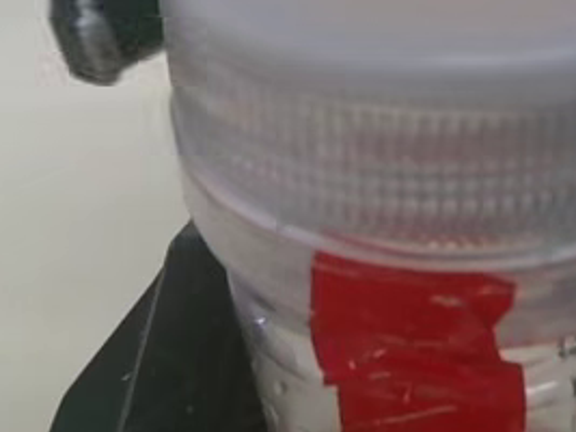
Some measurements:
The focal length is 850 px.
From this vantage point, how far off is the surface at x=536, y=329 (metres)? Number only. 0.054
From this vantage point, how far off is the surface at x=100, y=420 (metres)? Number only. 0.063
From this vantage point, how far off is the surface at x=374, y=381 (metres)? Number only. 0.057
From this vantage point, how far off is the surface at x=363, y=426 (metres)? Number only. 0.060
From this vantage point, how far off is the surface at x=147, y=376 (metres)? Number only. 0.064
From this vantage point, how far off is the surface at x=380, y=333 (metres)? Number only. 0.055
